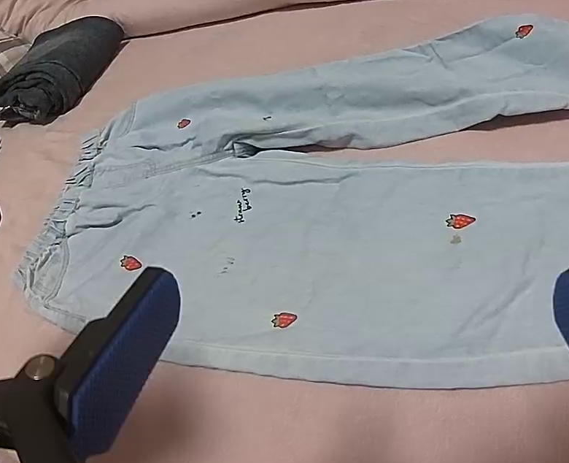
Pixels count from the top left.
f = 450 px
How far back from the lens is pixel column 90, row 14?
a. 0.731 meters
b. 1.277 meters
c. 2.230 meters
a.
Please tell me the depth of pixel column 181, row 285 as seen from the camera.
a. 0.347 meters
b. 0.168 meters
c. 0.039 meters
d. 0.081 meters
a.
Depth to pixel column 320, row 250, please.
a. 2.780 meters
b. 0.325 meters
c. 0.664 meters
d. 1.359 meters
b.
For this image, is pixel column 532, row 334 less than 0.16 meters away from the camera?
a. No
b. Yes
a.
What distance separates pixel column 223, row 54 from the camera?
a. 0.581 meters
b. 0.363 meters
a.
